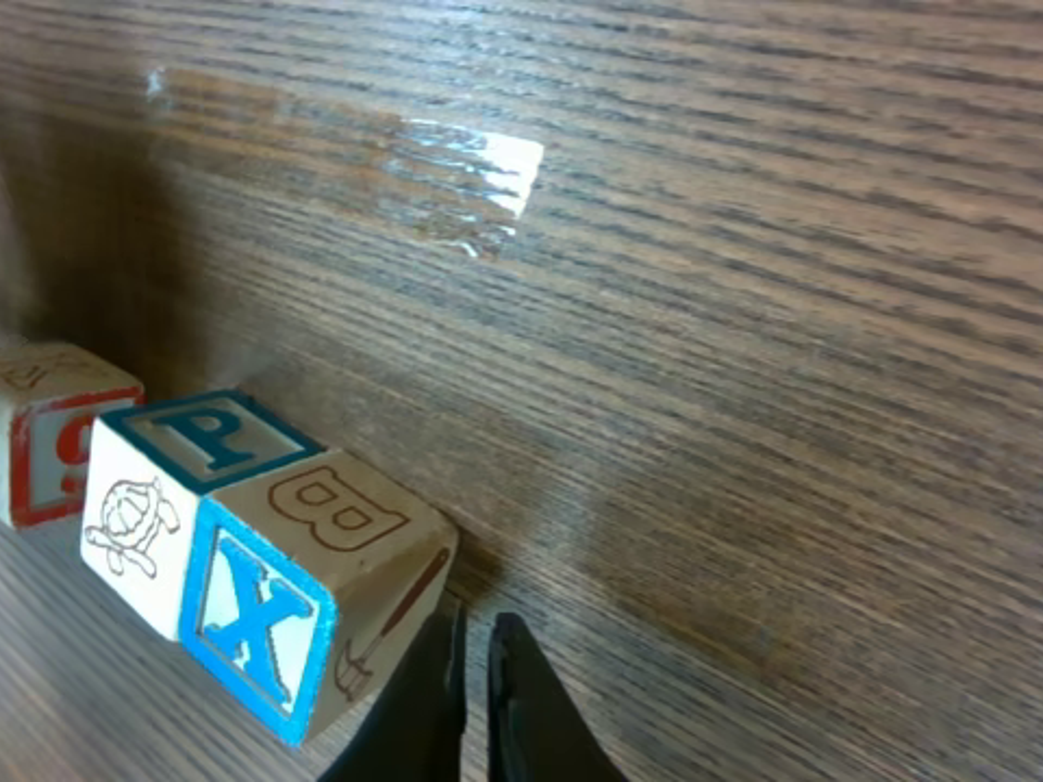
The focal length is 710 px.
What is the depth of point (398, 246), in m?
0.12
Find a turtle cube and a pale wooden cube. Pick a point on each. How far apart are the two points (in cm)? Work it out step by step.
Turtle cube: at (185, 446), depth ≈ 11.8 cm
Pale wooden cube: at (324, 550), depth ≈ 10.1 cm
Gap in the image plane ≈ 3.0 cm
Depth gap = 11.8 - 10.1 = 1.7 cm
Straight-line distance = sqrt(gap in the image plane^2 + depth gap^2) = sqrt(3.0^2 + 1.7^2) = 3.4 cm
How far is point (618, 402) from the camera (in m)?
0.10
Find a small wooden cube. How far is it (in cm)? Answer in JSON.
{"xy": [27, 394], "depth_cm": 13.9}
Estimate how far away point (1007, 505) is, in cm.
7.6
